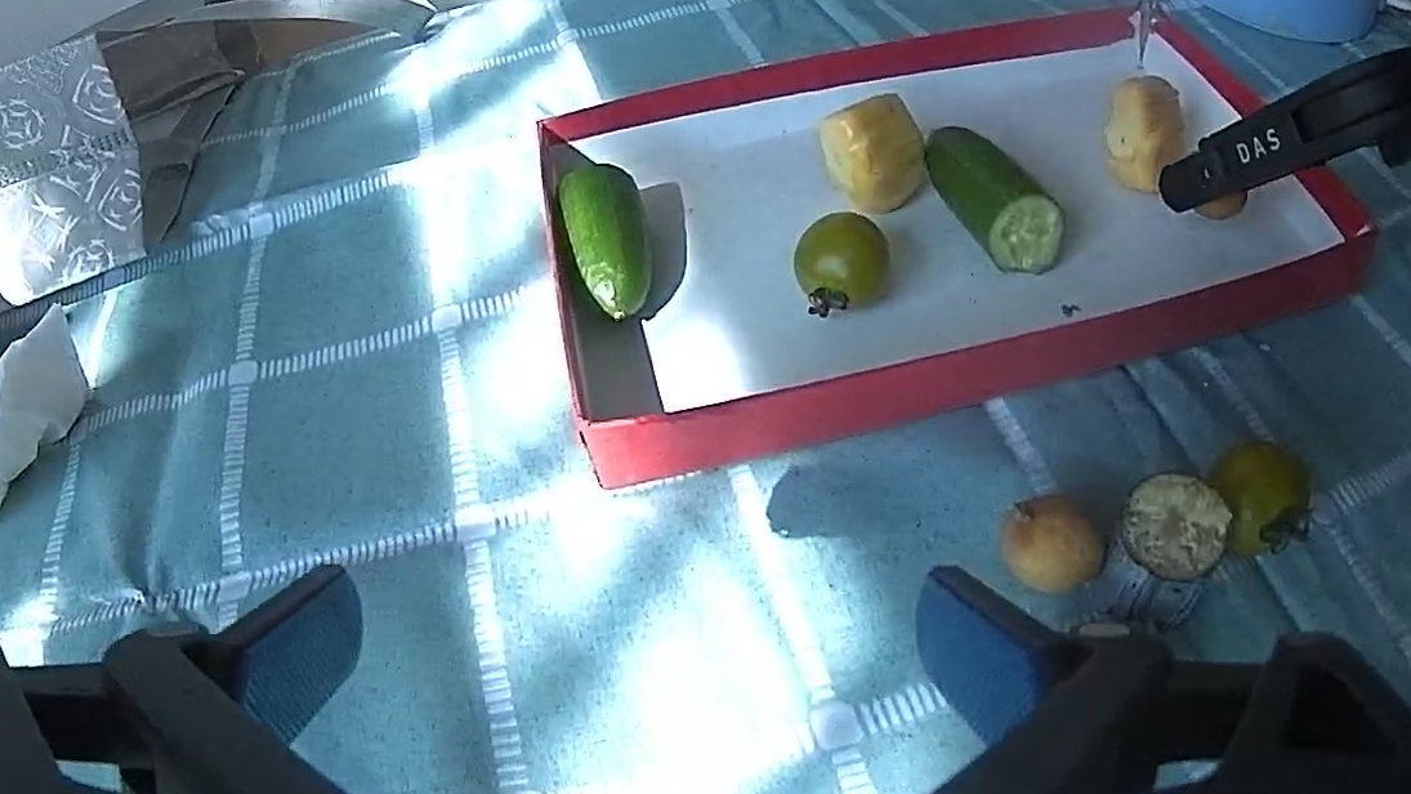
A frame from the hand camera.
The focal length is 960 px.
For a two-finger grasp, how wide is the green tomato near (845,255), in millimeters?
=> 35 millimetres.
